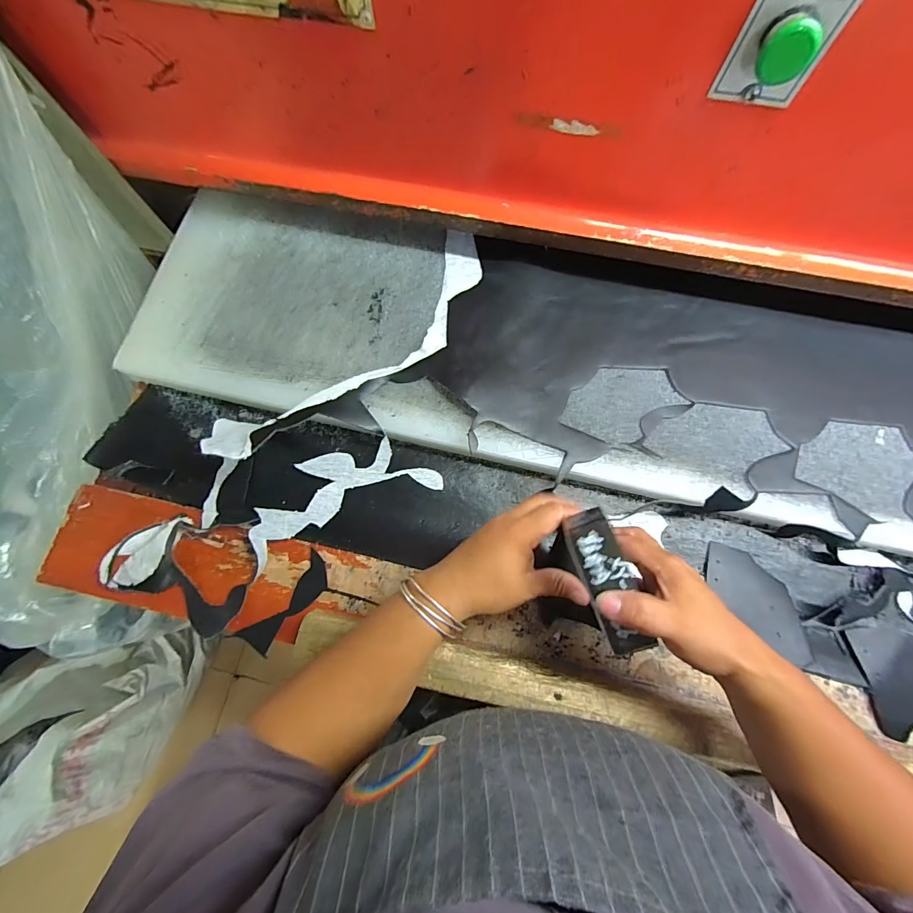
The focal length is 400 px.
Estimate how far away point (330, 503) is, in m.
0.429
